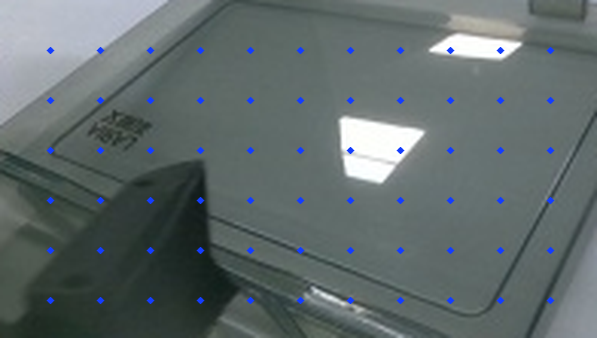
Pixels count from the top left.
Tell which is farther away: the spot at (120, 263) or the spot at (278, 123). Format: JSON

{"answer": "spot at (278, 123)"}

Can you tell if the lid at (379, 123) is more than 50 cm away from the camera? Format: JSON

{"answer": false}

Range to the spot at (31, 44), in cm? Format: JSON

{"answer_cm": 34.9}

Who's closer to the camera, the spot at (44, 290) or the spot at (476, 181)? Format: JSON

{"answer": "spot at (44, 290)"}

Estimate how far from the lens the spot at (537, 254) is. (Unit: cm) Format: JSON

{"answer_cm": 17.3}

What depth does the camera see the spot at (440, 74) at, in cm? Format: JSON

{"answer_cm": 22.8}

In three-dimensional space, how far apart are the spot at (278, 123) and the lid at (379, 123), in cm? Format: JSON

{"answer_cm": 3.9}

